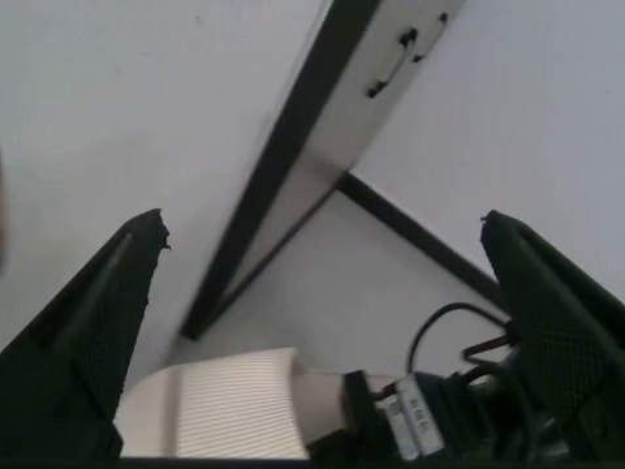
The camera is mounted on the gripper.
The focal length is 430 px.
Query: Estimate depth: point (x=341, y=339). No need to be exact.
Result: 910 millimetres
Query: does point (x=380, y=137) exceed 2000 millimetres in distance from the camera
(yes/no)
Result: no
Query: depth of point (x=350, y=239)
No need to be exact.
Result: 1112 millimetres
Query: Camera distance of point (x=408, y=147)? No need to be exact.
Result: 1017 millimetres
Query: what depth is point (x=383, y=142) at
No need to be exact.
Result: 1033 millimetres
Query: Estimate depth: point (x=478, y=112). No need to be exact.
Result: 920 millimetres
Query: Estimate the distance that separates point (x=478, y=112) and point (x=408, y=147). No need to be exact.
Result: 170 millimetres
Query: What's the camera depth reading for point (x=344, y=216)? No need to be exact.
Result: 1154 millimetres
